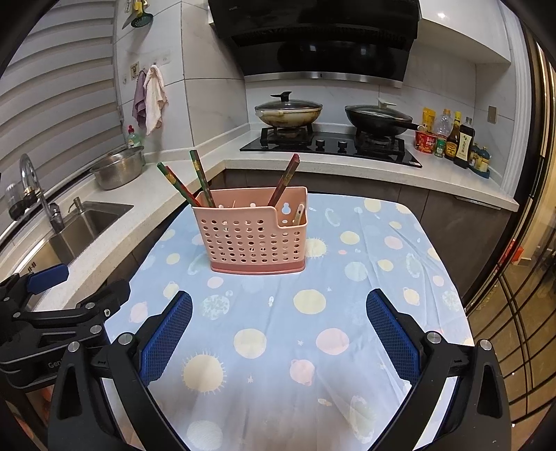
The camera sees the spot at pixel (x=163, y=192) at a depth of 58.3 centimetres.
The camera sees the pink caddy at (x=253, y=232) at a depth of 34.1 centimetres.
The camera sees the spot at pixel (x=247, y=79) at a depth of 101.4 centimetres.
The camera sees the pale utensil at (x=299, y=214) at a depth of 37.9 centimetres.
